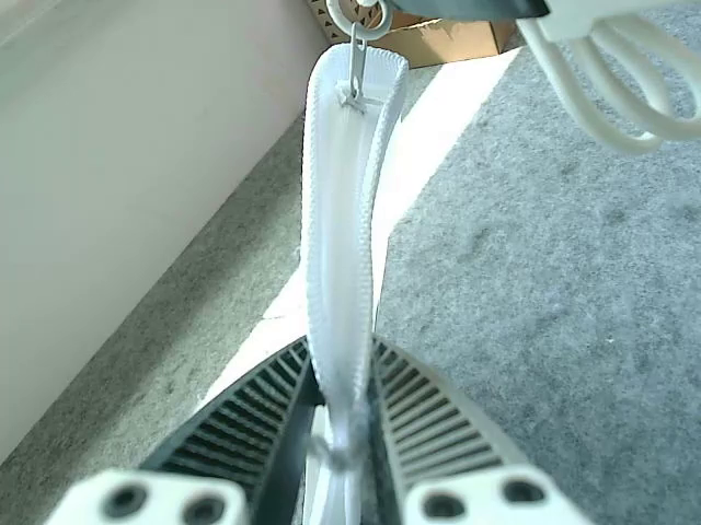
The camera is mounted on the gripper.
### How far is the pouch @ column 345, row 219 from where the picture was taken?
126 millimeters

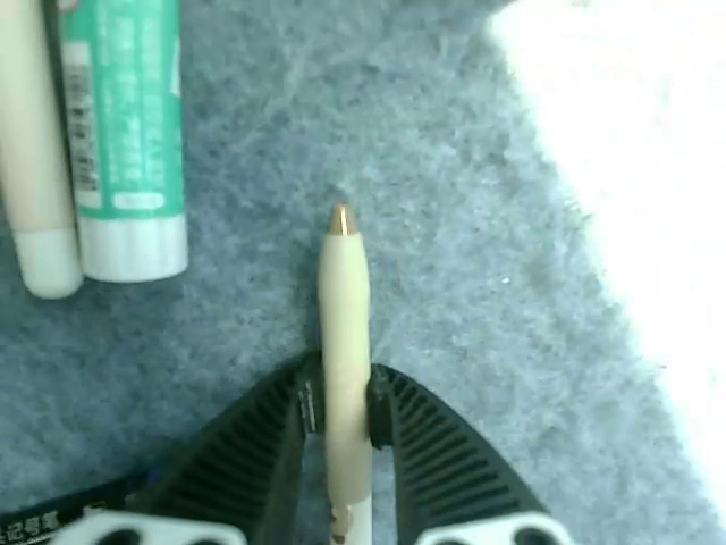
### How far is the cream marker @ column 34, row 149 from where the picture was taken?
98 millimeters

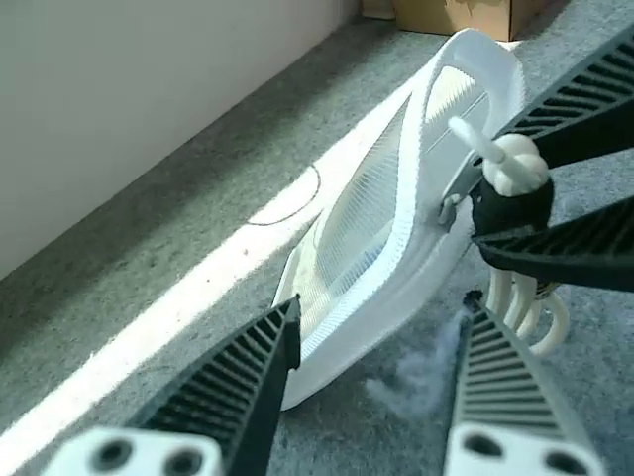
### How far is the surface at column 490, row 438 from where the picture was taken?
77 millimeters

